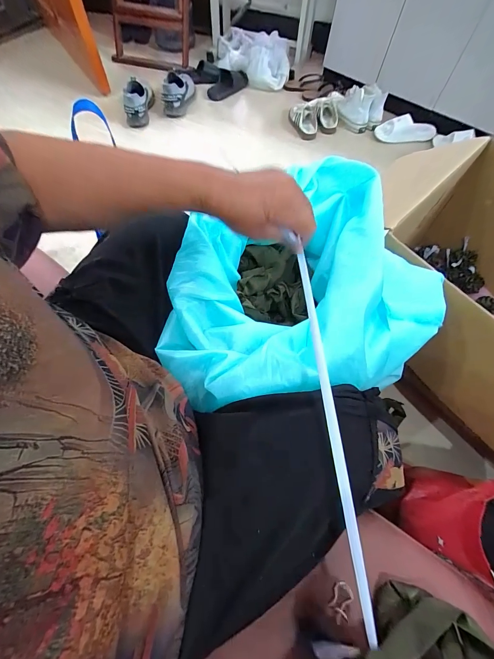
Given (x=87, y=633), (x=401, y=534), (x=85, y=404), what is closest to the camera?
(x=87, y=633)

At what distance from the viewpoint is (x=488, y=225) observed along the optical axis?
0.916m

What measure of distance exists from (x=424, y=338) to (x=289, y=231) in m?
0.292

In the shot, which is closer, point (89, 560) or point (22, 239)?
point (89, 560)

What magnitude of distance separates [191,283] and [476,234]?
3.277 ft

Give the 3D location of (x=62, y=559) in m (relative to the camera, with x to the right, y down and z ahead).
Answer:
(-0.094, 0.117, 0.149)

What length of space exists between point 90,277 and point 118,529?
1.095 feet

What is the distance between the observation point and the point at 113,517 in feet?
0.555

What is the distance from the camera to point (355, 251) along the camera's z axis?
0.429 m

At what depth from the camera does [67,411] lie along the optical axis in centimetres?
17.7

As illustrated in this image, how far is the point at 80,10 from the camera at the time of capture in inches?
53.86

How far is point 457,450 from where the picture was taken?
30.25 inches

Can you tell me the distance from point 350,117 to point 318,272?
1.251 meters

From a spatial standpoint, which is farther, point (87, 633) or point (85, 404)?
point (85, 404)

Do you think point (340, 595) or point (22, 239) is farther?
point (340, 595)

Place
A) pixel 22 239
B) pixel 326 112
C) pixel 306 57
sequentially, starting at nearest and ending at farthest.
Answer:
pixel 22 239, pixel 326 112, pixel 306 57

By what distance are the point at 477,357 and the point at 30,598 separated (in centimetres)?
68.6

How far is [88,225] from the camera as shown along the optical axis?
322 millimetres

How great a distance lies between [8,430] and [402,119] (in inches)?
72.00

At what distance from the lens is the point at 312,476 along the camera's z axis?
0.964ft

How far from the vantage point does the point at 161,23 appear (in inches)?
61.96

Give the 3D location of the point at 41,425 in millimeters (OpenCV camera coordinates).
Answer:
(-118, 55, 167)

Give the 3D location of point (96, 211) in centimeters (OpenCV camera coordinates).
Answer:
(-15.7, -12.4, 30.6)
